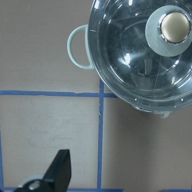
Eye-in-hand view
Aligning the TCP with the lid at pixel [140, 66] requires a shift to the right.
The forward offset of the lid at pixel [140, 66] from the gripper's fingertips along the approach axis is 29.5 centimetres.
